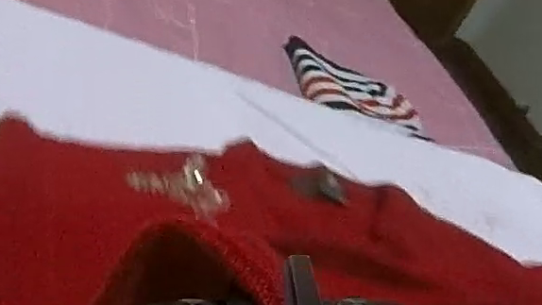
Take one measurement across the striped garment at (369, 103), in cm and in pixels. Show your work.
True size ≈ 26.4 cm
Edge pixels: (290, 61), (424, 132)
Size in the image = sqrt((424 - 290)^2 + (132 - 61)^2) = 152 px
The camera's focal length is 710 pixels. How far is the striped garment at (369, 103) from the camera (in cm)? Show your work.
Depth = focal length * true size / size in the image = 710 * 26.4 / 152 = 123.3 cm
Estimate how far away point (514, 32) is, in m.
3.508
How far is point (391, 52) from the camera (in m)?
1.535
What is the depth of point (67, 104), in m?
0.425
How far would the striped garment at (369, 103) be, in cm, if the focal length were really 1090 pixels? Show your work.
Depth = focal length * true size / size in the image = 1090 * 26.4 / 152 = 189.3 cm
